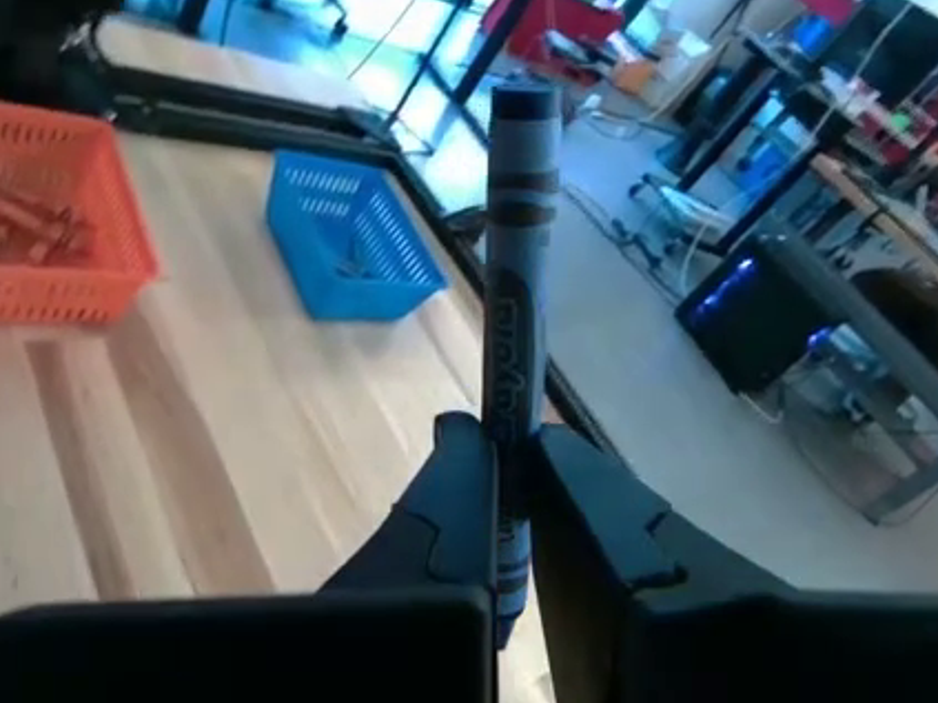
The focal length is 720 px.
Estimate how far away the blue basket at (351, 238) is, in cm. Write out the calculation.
Physical size ≈ 16.4 cm
Edges: (292, 151), (391, 319)
Size in pixels = sqrt((391 - 292)^2 + (319 - 151)^2) = 195 px
Distance = focal length * physical size / size in pixels = 720 * 16.4 / 195 = 60.6 cm
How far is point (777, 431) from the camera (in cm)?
294.4
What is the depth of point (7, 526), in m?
0.341
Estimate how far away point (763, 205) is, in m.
3.525
